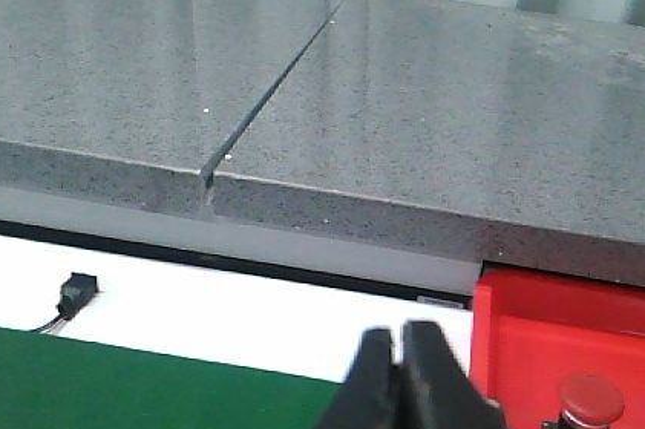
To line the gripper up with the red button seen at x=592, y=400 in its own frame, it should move 11.0 cm right and 20.7 cm down.
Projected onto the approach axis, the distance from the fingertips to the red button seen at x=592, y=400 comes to 27.2 cm.
